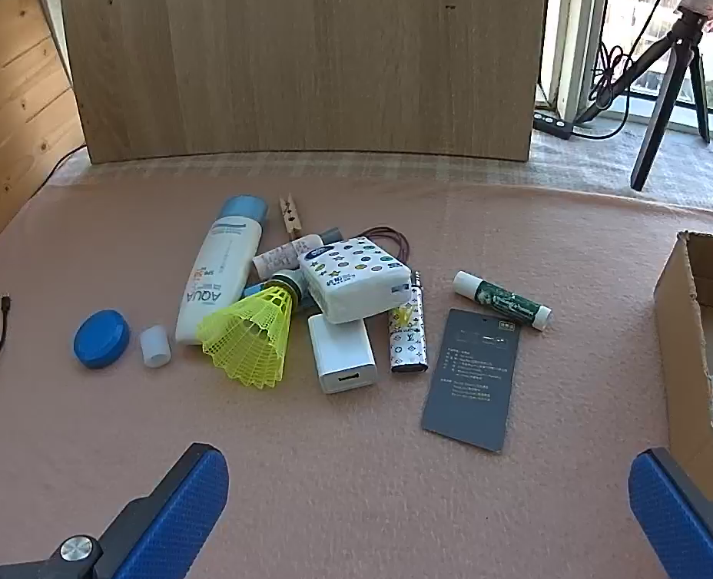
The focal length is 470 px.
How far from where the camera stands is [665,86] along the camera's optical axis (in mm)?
360

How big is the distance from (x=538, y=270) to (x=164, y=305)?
0.294m

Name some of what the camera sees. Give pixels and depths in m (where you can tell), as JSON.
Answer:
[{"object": "green-labelled glue stick", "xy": [502, 302], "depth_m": 0.304}, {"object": "dark card", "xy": [475, 382], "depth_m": 0.279}, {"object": "black cable", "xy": [1, 343]}, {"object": "yellow shuttlecock", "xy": [252, 336], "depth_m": 0.277}, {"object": "worktop", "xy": [425, 547], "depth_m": 0.217}, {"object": "wooden clothespin", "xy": [292, 219], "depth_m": 0.396}]

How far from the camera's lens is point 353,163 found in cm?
46.4

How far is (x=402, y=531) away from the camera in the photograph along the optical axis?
225 mm

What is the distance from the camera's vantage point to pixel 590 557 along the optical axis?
196mm

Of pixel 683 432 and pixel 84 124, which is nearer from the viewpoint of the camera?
pixel 683 432

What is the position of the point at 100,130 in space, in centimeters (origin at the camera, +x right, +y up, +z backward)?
(-33.9, 20.5, -52.9)

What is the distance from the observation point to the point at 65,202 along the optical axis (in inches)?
19.90

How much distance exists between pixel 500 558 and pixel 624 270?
0.240 meters

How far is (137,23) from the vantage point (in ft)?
1.424

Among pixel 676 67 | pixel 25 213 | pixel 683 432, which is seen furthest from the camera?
pixel 25 213

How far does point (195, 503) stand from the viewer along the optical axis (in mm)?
90

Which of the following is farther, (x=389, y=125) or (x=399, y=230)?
(x=389, y=125)

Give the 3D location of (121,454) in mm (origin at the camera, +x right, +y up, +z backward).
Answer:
(-159, -105, -274)

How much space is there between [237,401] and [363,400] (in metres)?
0.082

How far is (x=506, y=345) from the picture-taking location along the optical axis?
0.295m

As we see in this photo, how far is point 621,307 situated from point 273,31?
1.325 ft
